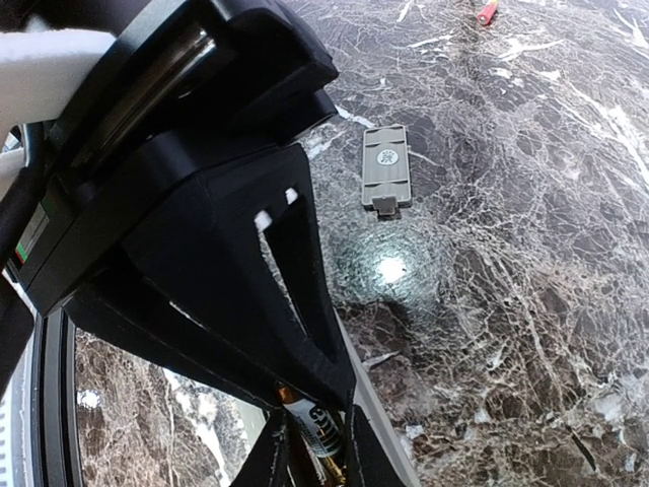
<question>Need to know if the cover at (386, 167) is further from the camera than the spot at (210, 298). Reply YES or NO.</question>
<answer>YES</answer>
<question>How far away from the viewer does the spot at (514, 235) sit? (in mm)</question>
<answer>133 mm</answer>
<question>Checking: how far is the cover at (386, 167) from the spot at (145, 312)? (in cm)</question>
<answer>13.6 cm</answer>
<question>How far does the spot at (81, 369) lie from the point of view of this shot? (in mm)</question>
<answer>171 mm</answer>
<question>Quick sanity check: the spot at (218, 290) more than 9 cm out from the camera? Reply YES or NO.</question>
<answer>NO</answer>
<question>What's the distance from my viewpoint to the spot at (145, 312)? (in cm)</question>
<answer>7.3 cm</answer>
